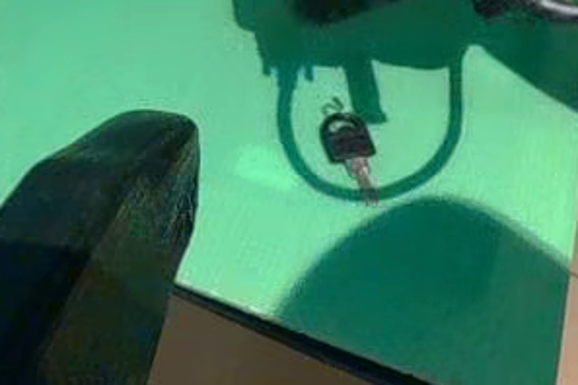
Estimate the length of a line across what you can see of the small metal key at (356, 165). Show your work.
True span ≈ 4.2 cm
Edges: (336, 114), (372, 204)
Apparent span = √((372 − 336)² + (204 − 114)²) = 97 px
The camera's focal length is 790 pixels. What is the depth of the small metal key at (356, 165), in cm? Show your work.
Distance = focal length × true span ÷ apparent span = 790 × 4.2 ÷ 97 = 34.2 cm
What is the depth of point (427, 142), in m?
0.344
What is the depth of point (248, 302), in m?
0.282
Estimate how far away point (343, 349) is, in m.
0.285
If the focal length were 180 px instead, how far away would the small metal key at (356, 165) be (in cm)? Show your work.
Distance = focal length × true span ÷ apparent span = 180 × 4.2 ÷ 97 = 7.8 cm
